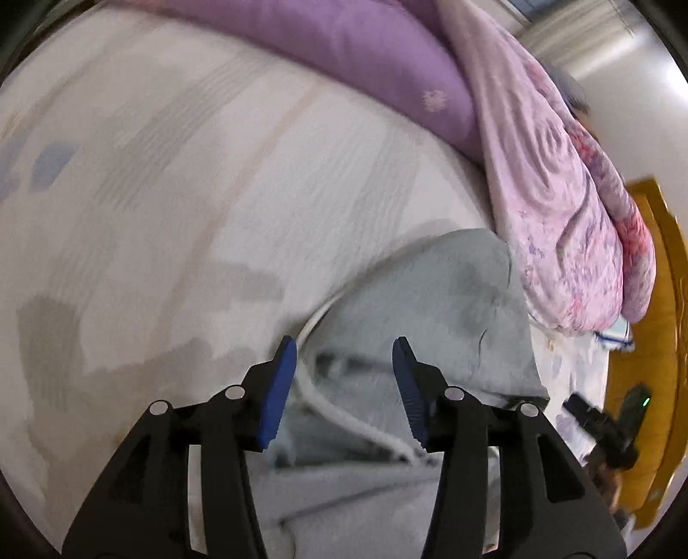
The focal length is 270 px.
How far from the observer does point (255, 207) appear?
20.3 cm

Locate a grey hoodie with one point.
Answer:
(434, 301)

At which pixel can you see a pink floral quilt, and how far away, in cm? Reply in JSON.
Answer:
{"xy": [558, 206], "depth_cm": 30.3}

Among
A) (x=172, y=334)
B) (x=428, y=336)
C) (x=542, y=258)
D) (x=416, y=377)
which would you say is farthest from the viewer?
(x=542, y=258)

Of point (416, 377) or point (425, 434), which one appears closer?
point (425, 434)

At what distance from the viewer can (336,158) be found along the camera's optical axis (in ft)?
0.798

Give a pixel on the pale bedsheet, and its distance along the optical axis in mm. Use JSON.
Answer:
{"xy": [172, 194], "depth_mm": 174}

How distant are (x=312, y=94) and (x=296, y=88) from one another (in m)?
0.020

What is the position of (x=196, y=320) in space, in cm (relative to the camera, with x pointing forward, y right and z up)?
(16.9, -10.9, -3.3)

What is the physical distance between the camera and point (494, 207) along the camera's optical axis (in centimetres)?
29.8

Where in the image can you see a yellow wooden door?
[657,301]

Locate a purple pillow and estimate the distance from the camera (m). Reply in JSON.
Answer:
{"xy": [344, 78], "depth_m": 0.243}

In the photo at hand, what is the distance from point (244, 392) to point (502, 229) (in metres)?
0.342

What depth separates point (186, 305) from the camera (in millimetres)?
168

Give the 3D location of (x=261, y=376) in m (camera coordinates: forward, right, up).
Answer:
(0.088, -0.031, -0.036)

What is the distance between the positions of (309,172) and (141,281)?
0.172 metres

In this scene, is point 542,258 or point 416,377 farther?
point 542,258

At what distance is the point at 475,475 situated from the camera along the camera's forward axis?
4.5 centimetres

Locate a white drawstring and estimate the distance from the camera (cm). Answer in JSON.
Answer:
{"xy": [327, 409], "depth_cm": 16.5}

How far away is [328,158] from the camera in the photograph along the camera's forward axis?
240mm

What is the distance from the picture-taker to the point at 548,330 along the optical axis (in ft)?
1.214

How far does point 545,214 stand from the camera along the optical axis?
11.94 inches

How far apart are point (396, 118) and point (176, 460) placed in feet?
1.198
